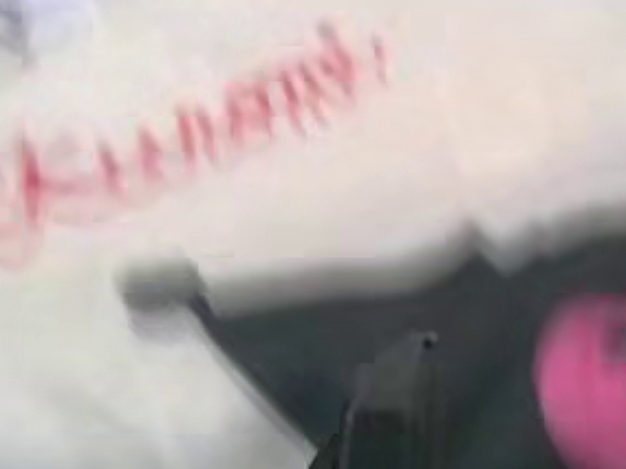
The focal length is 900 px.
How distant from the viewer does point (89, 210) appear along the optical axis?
11.19 inches

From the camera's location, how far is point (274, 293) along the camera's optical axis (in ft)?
0.720

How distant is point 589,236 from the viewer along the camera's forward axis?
20.8 cm

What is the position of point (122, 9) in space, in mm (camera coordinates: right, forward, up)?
(-75, 376, 91)

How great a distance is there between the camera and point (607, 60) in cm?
28.1

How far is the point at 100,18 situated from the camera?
1.225 ft

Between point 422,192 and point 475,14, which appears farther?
point 475,14

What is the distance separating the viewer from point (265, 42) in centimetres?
34.0

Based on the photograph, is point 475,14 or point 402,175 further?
point 475,14

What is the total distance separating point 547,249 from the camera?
0.673ft

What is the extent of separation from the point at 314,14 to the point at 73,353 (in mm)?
173

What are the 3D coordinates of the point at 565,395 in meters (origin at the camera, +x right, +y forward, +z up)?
(0.050, 0.170, -0.031)

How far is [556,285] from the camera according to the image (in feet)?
0.634

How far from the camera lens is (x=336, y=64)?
1.052 ft

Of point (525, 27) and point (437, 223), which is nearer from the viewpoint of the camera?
point (437, 223)

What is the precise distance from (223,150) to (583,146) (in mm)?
115

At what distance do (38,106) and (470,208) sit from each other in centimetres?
18.0

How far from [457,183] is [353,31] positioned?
0.113 meters

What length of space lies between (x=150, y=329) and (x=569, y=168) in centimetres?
11.6

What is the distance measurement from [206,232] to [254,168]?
0.105 feet

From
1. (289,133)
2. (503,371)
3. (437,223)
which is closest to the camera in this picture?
(503,371)

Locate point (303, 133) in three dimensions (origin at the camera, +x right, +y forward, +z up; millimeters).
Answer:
(-2, 293, 33)

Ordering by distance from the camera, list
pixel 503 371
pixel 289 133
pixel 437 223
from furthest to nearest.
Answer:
1. pixel 289 133
2. pixel 437 223
3. pixel 503 371
